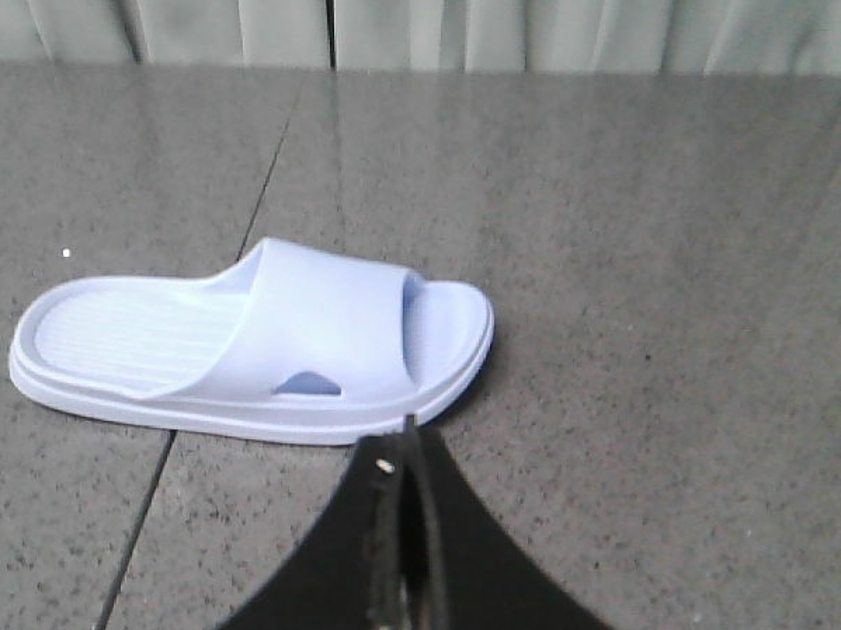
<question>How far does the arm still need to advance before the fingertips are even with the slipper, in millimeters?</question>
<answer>187 millimeters</answer>
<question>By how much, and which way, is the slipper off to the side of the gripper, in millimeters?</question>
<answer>left by 43 millimeters</answer>
